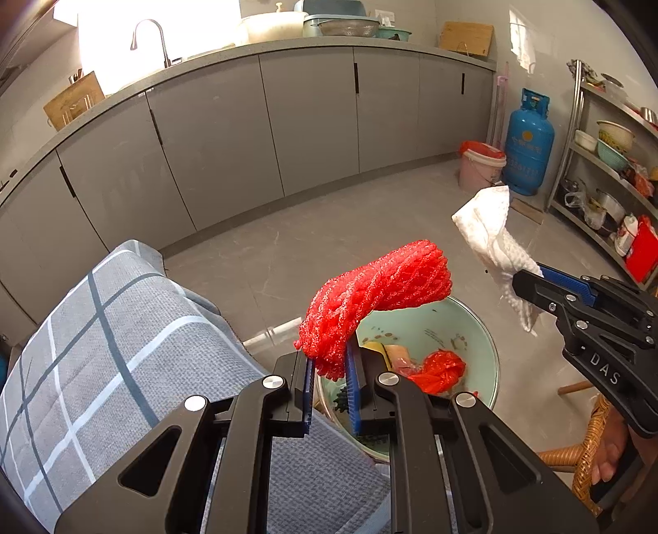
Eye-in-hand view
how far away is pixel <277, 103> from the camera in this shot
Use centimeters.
Maybe 81.5cm.

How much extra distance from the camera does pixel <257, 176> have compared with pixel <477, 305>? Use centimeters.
by 25.9cm

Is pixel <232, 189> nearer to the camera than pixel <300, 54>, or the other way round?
Pixel <300, 54> is closer.

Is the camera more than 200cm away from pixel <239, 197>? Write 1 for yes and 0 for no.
0

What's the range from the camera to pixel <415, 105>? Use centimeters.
About 107.4cm.

